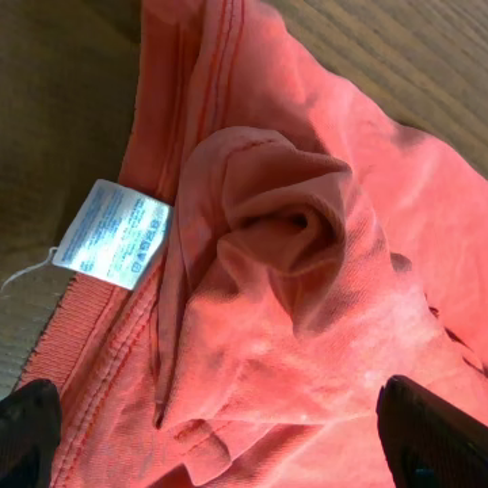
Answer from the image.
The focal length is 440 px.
The forward offset of the fabric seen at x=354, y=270 from the gripper's fingertips along the approach axis is 2.1 inches.
Relative to the gripper, the fabric is on the right.
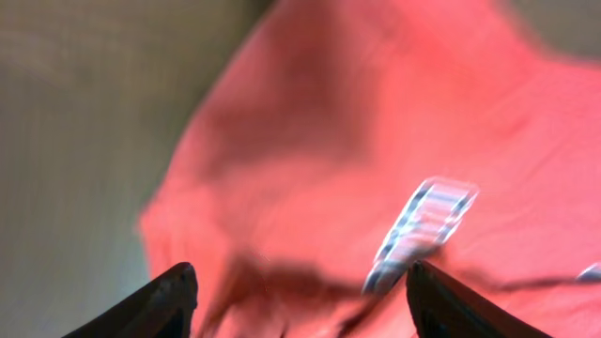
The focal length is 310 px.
The forward offset of the red cloth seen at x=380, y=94 from the gripper's fingertips along the approach axis is 5.9 inches.
Relative to the gripper, the red cloth is on the right.
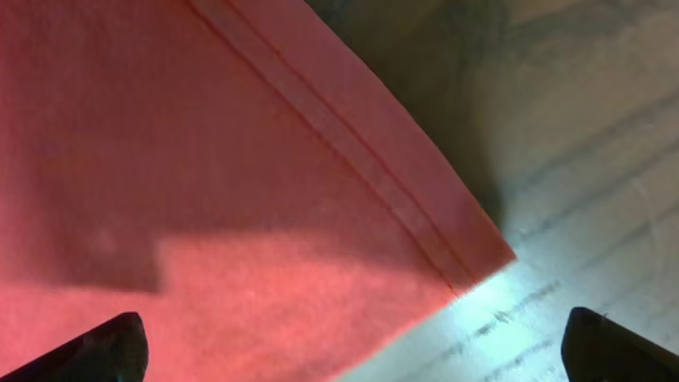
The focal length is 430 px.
The forward offset of the red cloth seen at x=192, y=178 from the gripper's fingertips along the approach axis is 1.0 inches.
Relative to the gripper, the red cloth is on the left.
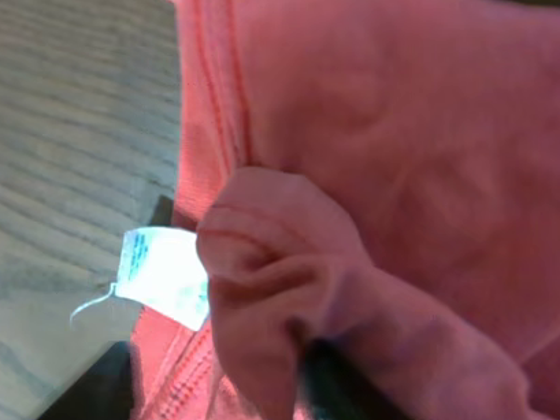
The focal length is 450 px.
The forward offset of the cloth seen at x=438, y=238 from the gripper's fingertips along the approach axis is 0.7 inches.
Relative to the gripper, the white label is on the left.
